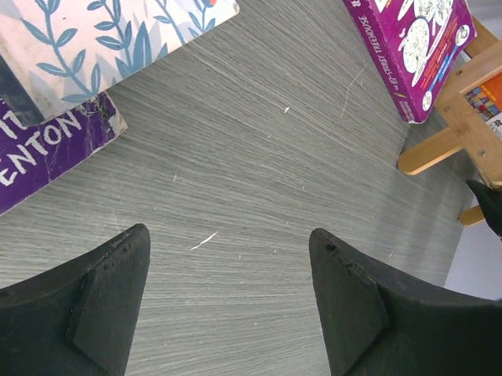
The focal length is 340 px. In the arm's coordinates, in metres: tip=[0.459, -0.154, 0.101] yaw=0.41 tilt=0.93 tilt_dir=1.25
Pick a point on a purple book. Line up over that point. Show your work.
Purple book: at (417, 31)
Spot straight below the gripper: (141, 196)
Gap right in the picture ≈ 0.284 m
Gap up in the picture ≈ 0.127 m
Picture right, in the arm's axes = (cos(yaw), sin(yaw)) = (cos(0.41), sin(0.41)) = (0.917, 0.399)
Picture up, in the arm's axes = (-sin(yaw), cos(yaw)) = (-0.399, 0.917)
Move = gap right × picture right + gap up × picture up = 0.284 × (0.917, 0.399) + 0.127 × (-0.399, 0.917) = (0.210, 0.230) m
Target = tip + move = (0.459, -0.154) + (0.210, 0.230) = (0.669, 0.076) m
Length of the move = √(0.210² + 0.230²) = 0.311 m
Lined up to begin with (within 0.02 m)? 0.311 ≥ 0.02, so no
